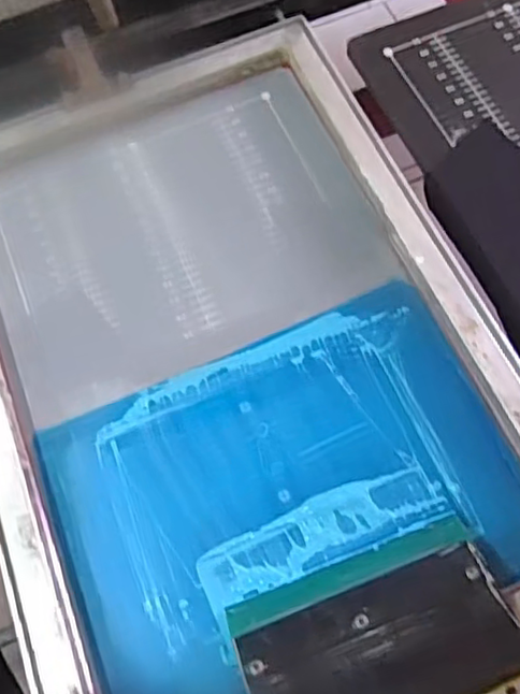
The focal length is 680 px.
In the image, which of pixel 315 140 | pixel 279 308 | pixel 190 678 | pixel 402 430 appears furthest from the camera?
pixel 315 140

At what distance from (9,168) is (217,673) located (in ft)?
1.811

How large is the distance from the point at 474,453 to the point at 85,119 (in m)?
0.531

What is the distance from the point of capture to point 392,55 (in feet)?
2.504

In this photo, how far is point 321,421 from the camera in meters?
0.611

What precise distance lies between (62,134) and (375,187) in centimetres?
34.6

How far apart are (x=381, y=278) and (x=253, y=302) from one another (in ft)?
0.418

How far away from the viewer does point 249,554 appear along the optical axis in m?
0.571

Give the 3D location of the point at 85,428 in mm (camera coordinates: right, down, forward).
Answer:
(-158, 74, 629)

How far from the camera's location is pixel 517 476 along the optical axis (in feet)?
1.867

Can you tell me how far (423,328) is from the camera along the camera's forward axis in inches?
24.94

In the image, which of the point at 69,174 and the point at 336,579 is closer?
the point at 336,579

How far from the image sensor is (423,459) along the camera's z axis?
586 mm

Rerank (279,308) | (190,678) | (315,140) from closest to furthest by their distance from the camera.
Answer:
(190,678), (279,308), (315,140)

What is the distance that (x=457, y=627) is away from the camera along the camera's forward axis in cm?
50.1

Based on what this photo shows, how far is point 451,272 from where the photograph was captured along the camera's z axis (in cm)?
61.8

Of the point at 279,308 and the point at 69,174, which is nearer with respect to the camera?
the point at 279,308

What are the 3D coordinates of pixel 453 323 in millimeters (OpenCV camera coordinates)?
(177, -21, 608)

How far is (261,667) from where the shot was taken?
0.508 metres

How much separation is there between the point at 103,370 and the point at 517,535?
1.301 ft

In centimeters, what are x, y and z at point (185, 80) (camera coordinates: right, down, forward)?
(-8.1, -29.4, 74.6)

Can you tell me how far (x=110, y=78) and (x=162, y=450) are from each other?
0.410 metres

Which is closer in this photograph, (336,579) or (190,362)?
(336,579)
